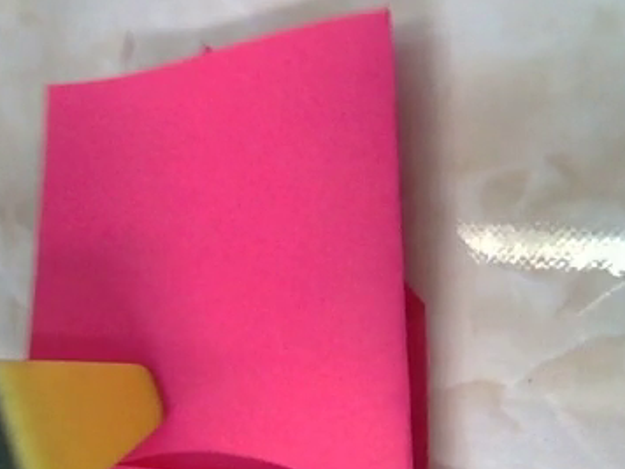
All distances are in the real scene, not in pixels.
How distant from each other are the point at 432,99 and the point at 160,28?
3.69 inches

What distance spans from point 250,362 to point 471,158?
0.068 metres

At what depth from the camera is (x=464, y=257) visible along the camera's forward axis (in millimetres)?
141

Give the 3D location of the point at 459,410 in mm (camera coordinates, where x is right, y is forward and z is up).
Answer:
(29, 141, -36)

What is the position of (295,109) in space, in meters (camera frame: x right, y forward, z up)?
(-0.004, 0.158, 0.028)

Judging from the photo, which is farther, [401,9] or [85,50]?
[85,50]

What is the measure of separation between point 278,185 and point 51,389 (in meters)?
0.067

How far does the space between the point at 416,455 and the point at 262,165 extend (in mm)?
73

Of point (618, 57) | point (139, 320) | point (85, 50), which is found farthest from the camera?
point (85, 50)

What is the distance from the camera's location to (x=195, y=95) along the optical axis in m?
0.174

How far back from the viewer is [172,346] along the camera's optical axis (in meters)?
0.176

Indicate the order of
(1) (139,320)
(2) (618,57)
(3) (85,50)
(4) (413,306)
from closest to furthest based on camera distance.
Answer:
(2) (618,57), (4) (413,306), (1) (139,320), (3) (85,50)

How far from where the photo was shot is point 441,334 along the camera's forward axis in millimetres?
144

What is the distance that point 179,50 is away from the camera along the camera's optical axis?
19.5 cm

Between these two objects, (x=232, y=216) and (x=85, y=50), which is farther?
(x=85, y=50)

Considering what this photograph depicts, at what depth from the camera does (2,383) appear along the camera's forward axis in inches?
5.13

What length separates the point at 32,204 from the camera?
24.7cm

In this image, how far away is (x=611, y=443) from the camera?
4.86 inches

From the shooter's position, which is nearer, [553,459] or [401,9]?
[553,459]

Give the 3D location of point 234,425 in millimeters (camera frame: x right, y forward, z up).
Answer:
(-19, 165, -46)

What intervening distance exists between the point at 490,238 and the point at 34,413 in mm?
97

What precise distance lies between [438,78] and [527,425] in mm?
71

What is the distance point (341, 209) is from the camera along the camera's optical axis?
0.499 ft
